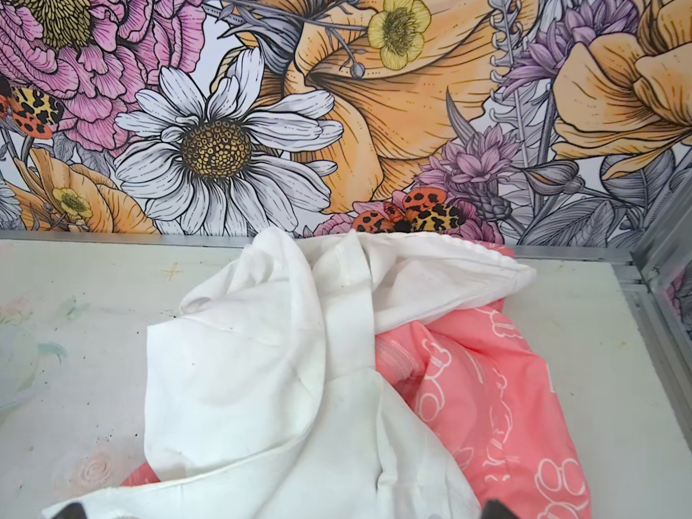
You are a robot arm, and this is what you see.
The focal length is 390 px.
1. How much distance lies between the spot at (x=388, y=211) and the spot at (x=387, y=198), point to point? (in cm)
2.1
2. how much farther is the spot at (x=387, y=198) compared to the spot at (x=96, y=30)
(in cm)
13.3
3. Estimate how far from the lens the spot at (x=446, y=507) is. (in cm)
28.3
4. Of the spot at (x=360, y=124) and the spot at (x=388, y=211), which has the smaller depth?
spot at (x=360, y=124)
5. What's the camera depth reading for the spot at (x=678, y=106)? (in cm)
46.8
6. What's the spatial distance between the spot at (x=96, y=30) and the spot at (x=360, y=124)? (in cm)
31.5
